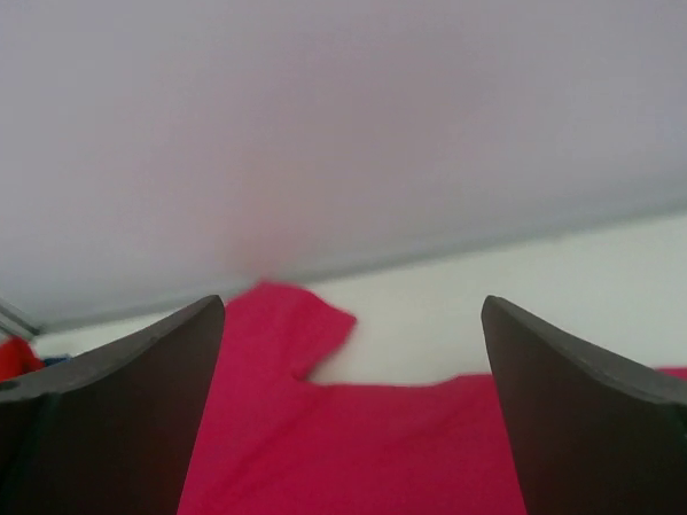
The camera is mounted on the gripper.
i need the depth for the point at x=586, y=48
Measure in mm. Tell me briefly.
Looking through the camera, the point at x=586, y=48 is about 350 mm away.

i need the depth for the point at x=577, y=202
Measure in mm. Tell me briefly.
Looking through the camera, the point at x=577, y=202 is about 454 mm away.

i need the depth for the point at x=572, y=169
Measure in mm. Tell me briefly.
Looking through the camera, the point at x=572, y=169 is about 429 mm away.

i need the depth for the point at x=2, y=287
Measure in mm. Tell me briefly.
Looking through the camera, the point at x=2, y=287 is about 651 mm away.

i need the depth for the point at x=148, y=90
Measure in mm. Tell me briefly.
Looking through the camera, the point at x=148, y=90 is about 407 mm away.

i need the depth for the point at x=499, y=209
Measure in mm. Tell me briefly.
Looking through the camera, the point at x=499, y=209 is about 470 mm away.

